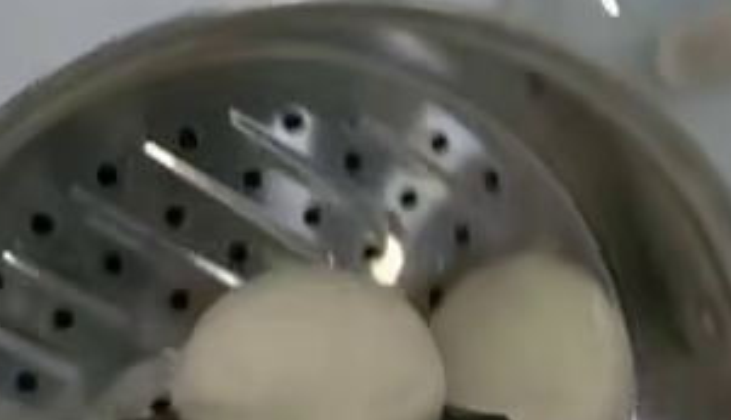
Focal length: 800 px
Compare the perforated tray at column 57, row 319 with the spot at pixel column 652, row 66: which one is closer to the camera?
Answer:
the perforated tray at column 57, row 319
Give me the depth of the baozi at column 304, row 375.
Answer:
8.8 in
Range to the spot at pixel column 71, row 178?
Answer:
9.4 in
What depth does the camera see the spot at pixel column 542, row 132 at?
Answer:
11.0 in
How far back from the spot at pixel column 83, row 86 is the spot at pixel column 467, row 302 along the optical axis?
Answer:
3.9 in
